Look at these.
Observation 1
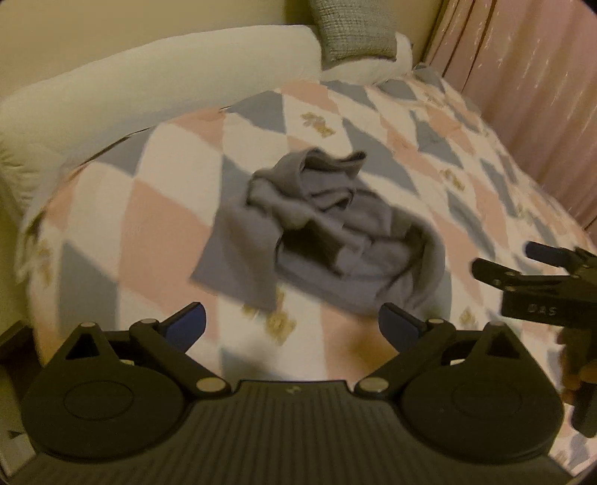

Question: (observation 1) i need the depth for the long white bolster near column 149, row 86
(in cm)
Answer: Approx. 41.4 centimeters.

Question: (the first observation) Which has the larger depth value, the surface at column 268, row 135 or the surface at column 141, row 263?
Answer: The surface at column 268, row 135.

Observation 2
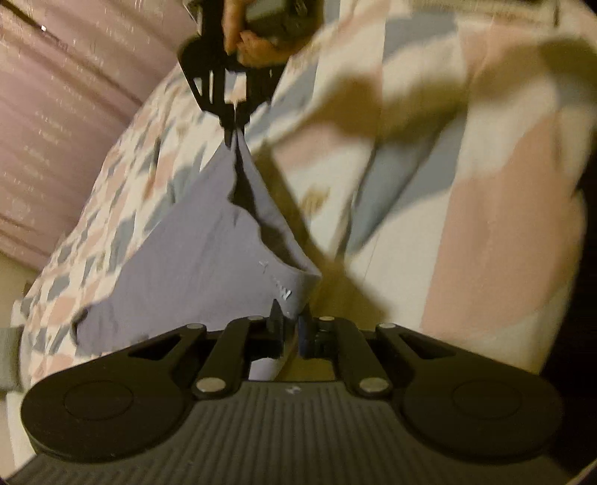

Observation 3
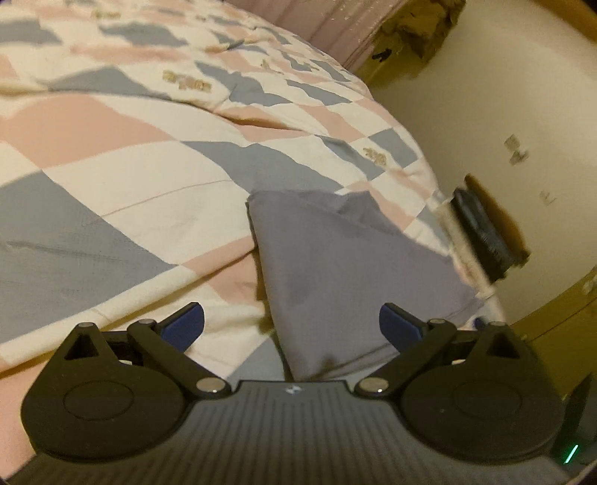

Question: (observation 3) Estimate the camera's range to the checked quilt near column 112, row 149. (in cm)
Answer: Approx. 19.8 centimeters.

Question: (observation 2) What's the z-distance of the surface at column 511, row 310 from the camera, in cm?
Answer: Approx. 14.4 centimeters.

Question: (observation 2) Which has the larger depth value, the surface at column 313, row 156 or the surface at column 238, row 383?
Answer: The surface at column 313, row 156.

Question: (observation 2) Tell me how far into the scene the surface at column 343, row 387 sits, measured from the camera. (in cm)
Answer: Approx. 6.1 centimeters.

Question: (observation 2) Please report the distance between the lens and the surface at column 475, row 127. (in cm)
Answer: Approx. 20.1 centimeters.

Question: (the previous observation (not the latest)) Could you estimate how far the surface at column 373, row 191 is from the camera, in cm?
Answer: Approx. 23.7 centimeters.

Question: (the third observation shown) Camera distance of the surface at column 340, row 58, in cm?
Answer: Approx. 179.2 centimeters.

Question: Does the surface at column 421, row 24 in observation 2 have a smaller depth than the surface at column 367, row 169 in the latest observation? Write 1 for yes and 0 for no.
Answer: 1

